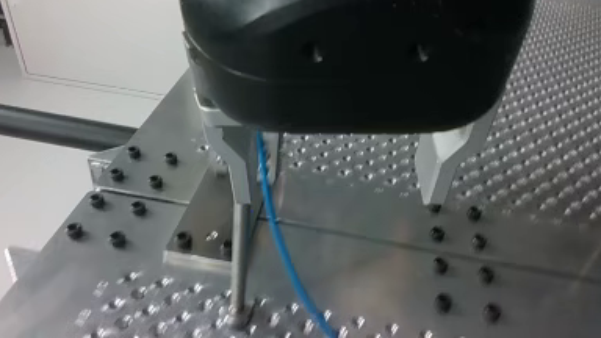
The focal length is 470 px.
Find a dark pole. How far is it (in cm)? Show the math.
Position in the image: (66, 130)
Opposite edges: (46, 141), (50, 115)
Apparent span = √((50 - 46)² + (141 - 115)²) = 26 px
Physical span ≈ 2.5 cm
Depth = focal length · physical span / apparent span = 470 · 2.5 / 26 = 45.2 cm
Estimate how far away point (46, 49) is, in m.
1.683
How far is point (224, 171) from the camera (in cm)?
37.2
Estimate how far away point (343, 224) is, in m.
0.346
